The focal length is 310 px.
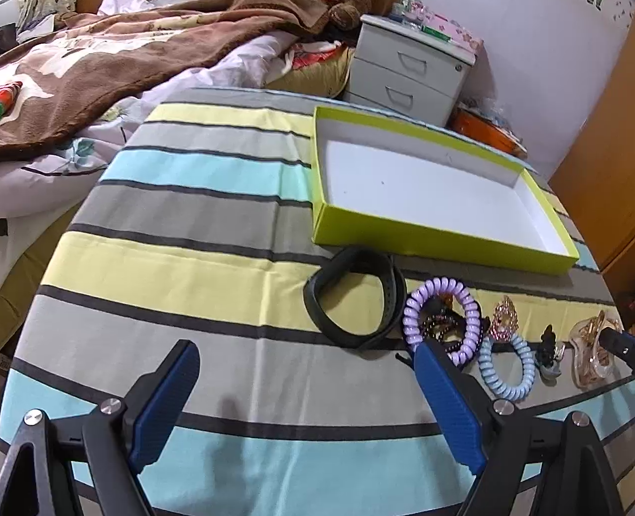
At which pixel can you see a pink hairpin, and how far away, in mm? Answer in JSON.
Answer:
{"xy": [503, 317], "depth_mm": 186}

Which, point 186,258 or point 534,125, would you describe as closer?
point 186,258

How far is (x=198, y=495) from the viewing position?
3.87 inches

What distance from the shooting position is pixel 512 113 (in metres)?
1.11

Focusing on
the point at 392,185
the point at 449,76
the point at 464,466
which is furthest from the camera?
the point at 449,76

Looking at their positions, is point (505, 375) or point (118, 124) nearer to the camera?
point (505, 375)

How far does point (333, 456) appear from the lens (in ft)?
0.41

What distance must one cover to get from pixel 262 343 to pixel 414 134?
0.26 meters

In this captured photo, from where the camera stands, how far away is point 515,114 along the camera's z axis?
43.38 inches

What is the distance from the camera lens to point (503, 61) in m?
0.97

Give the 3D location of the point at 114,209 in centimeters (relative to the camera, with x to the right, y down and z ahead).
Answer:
(-14.7, -3.5, 18.4)

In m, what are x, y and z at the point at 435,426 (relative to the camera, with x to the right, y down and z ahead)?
(0.067, 0.094, 0.142)

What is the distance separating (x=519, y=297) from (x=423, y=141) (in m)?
0.19

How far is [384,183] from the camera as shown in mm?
262

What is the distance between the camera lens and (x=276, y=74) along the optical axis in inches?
27.72

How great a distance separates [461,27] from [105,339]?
4.822ft

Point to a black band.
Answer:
(354, 305)

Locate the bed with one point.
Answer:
[61, 82]

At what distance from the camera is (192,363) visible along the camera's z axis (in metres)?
0.10

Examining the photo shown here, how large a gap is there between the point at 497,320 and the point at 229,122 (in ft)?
0.97
